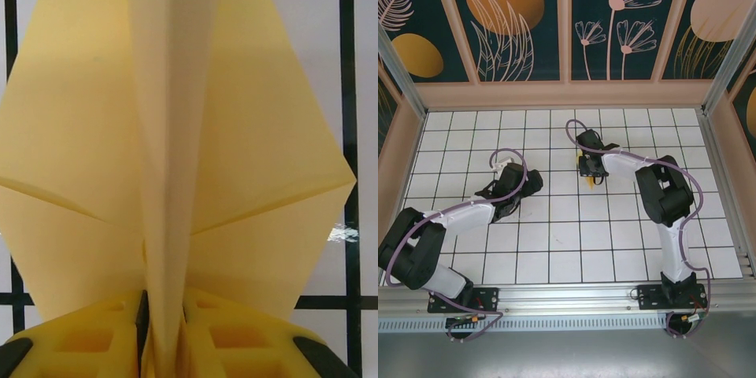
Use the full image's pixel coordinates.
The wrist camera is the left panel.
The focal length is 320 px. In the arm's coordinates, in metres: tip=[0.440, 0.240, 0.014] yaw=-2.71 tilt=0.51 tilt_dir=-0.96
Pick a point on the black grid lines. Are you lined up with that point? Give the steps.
Black grid lines: pixel (11, 32)
Going straight down, the gripper lands at: (160, 305)
Error right in the picture ≈ -0.044 m
Error up in the picture ≈ 0.084 m
Picture right, in the arm's axes = (cos(yaw), sin(yaw)) = (cos(-2.71), sin(-2.71)) = (-0.908, -0.418)
Picture up, in the arm's axes = (-sin(yaw), cos(yaw)) = (0.418, -0.908)
Move = error right * picture right + error up * picture up = -0.044 * (-0.908, -0.418) + 0.084 * (0.418, -0.908) = (0.075, -0.058) m
Target = tip + move = (0.440, 0.240) + (0.075, -0.058) = (0.515, 0.182) m
Distance to move = sqrt(0.075^2 + (-0.058)^2) = 0.095 m
Lined up (within 0.02 m)? 0.095 >= 0.02, so no
